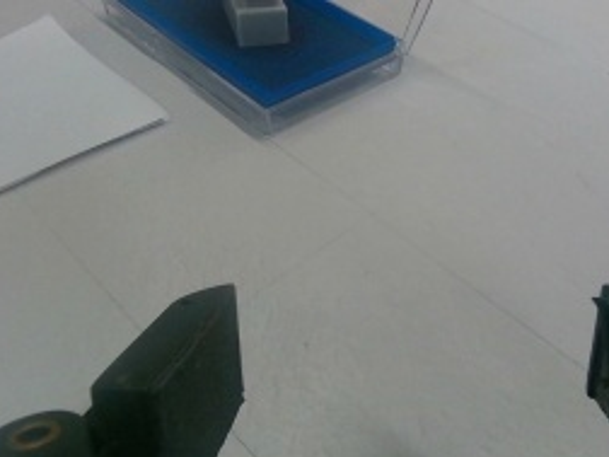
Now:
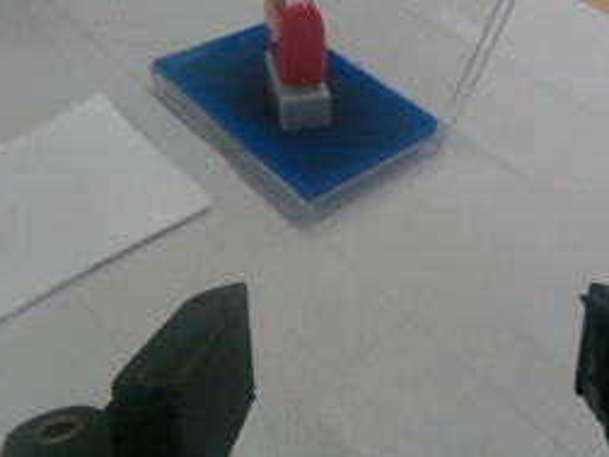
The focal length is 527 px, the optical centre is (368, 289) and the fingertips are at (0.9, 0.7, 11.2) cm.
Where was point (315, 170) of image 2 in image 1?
[273, 80]
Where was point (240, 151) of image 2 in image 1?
[195, 67]
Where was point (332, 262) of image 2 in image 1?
[293, 169]
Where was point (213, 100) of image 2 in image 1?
[168, 20]
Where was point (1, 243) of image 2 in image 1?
out of view
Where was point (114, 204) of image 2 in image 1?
[64, 117]
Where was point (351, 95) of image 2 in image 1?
[309, 17]
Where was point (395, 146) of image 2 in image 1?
[354, 61]
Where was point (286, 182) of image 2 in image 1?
[243, 92]
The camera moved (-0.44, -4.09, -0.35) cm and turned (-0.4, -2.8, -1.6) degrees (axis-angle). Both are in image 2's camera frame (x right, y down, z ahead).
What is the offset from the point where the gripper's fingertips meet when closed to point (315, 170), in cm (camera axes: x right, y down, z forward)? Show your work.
Same point in image 1: (273, 80)
Lens distortion: small
Without the rotation = (273, 80) rotated by (0.4, 2.8, 1.6) degrees = (305, 75)
Parallax in y = 75 - 170 = -95 px
Pixels from centre = 75 - 289 = -214 px
Depth = (focal length · move down - pixels from centre · move ahead) / parallax = (527 · (-4.09) - (-214) · (-0.35)) / (-95) = (-2155.43 - 74.9) / (-95) = -2230.33 / (-95) = 23.5 cm
Right of the camera = (x - centre x) · depth / focal length = (315 - 368) · 23.5 / 527 = -2.4 cm
Down from the camera = (y - centre y) · depth / focal length = (170 - 289) · 23.5 / 527 = -5.3 cm
Offset = (right, down, depth) - fingertips = (-2.4, -5.3, 23.5) - (0.9, 0.7, 11.2) = (-3.3, -6.0, 12.3) cm
If I closed now, would that point be between the fingertips? no
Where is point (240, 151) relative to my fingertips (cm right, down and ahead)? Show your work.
Same point in image 1: (195, 67)
Lens distortion: small
Without the rotation = (195, 67) rotated by (0.4, 2.8, 1.6) degrees = (229, 62)
Parallax in y = 62 - 151 = -89 px
Pixels from centre = 62 - 289 = -227 px
Depth = (focal length · move down - pixels from centre · move ahead) / parallax = (527 · (-4.09) - (-227) · (-0.35)) / (-89) = (-2155.43 - 79.45) / (-89) = -2234.88 / (-89) = 25.1 cm
Right of the camera = (x - centre x) · depth / focal length = (240 - 368) · 25.1 / 527 = -6.1 cm
Down from the camera = (y - centre y) · depth / focal length = (151 - 289) · 25.1 / 527 = -6.6 cm
Offset = (right, down, depth) - fingertips = (-6.1, -6.6, 25.1) - (0.9, 0.7, 11.2) = (-7.0, -7.3, 13.9) cm
If I closed now, would that point be between the fingertips? no
